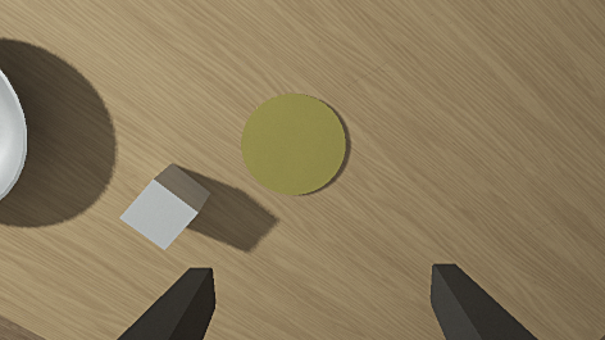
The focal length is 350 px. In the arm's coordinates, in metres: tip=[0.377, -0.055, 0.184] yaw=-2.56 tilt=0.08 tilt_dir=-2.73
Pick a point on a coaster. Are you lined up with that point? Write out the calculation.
Coaster: pixel (292, 144)
Going straight down, the gripper lands at: (302, 134)
Error right in the image ≈ -0.010 m
Error up in the image ≈ -0.010 m
Image right, in the arm's axes = (cos(yaw), sin(yaw)) = (cos(-2.56), sin(-2.56)) = (-0.836, -0.549)
Image up, in the arm's axes = (-sin(yaw), cos(yaw)) = (0.549, -0.836)
Move = error right × image right + error up × image up = -0.010 × (-0.836, -0.549) + (-0.010) × (0.549, -0.836) = (0.003, 0.014) m
New position = tip + move = (0.377, -0.055) + (0.003, 0.014) = (0.380, -0.041) m
Length of the move = √(0.003² + 0.014²) = 0.014 m
Lined up (within 0.02 m)? 0.014 < 0.02, so yes
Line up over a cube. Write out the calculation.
Cube: pixel (165, 205)
Going straight down, the gripper lands at: (302, 134)
Error right in the image ≈ -0.123 m
Error up in the image ≈ -0.051 m
Image right, in the arm's axes = (cos(yaw), sin(yaw)) = (cos(-2.56), sin(-2.56)) = (-0.836, -0.549)
Image up, in the arm's axes = (-sin(yaw), cos(yaw)) = (0.549, -0.836)
Move = error right × image right + error up × image up = -0.123 × (-0.836, -0.549) + (-0.051) × (0.549, -0.836) = (0.075, 0.110) m
New position = tip + move = (0.377, -0.055) + (0.075, 0.110) = (0.452, 0.055) m
Length of the move = √(0.075² + 0.110²) = 0.133 m
Lined up before moving (within 0.02 m)? 0.133 ≥ 0.02, so no
